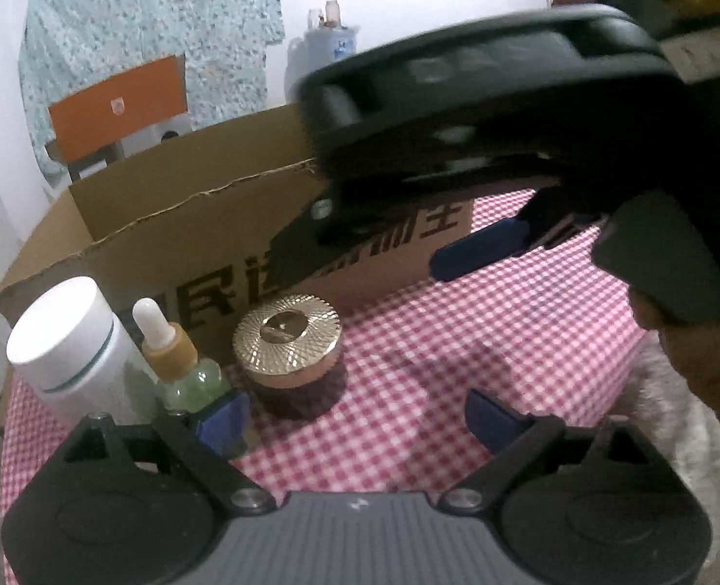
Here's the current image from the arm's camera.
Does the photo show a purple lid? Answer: nope
What's the distance to the point at (145, 166) from the camera position? [cm] Answer: 30.1 cm
Is it the point at (90, 76) or the point at (294, 78) that's farther from the camera? Answer: the point at (294, 78)
Figure out whether the point at (328, 461) or the white jar is nearer the camera. Answer: the white jar
Along the viewing direction, how far away is the cardboard box at (198, 229)? [cm] Answer: 16.1 cm
Point to a gold lid. Answer: (288, 350)
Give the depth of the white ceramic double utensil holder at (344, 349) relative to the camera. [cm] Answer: not found
